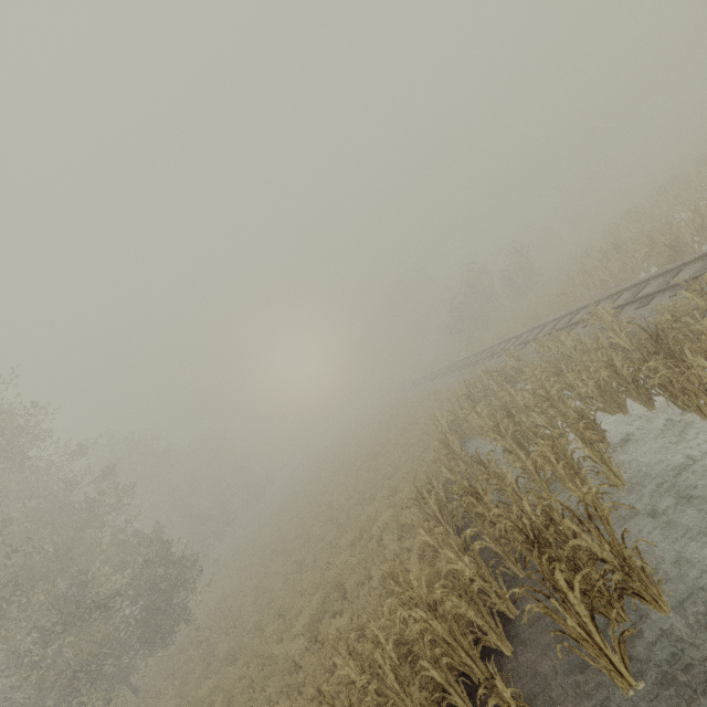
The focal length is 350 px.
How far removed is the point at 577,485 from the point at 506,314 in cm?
3369

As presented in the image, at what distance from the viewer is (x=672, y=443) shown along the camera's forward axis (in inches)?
282

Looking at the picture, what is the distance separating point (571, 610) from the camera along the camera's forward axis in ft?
14.2

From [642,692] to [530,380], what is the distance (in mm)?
8991

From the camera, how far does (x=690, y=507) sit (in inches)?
226

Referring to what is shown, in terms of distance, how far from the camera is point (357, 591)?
35.3ft

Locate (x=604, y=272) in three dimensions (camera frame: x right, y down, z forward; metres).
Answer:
(12.20, -3.94, 17.16)

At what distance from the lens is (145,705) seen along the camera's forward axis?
16.0 metres

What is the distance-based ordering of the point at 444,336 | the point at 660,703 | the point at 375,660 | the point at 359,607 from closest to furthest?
the point at 660,703
the point at 375,660
the point at 359,607
the point at 444,336

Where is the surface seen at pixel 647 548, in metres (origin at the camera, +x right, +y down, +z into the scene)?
(4.72, 3.13, 5.67)

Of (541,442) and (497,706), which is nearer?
(497,706)

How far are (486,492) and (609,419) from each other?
4388mm

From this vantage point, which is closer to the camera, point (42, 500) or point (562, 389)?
point (562, 389)

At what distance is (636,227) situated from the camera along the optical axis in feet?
66.7

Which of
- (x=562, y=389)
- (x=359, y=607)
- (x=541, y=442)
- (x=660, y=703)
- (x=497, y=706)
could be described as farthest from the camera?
(x=562, y=389)

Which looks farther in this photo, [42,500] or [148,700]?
[42,500]

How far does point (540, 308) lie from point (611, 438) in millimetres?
19380

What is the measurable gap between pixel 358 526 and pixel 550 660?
10383 millimetres

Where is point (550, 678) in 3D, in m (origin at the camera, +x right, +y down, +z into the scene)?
(2.82, 4.66, 5.06)
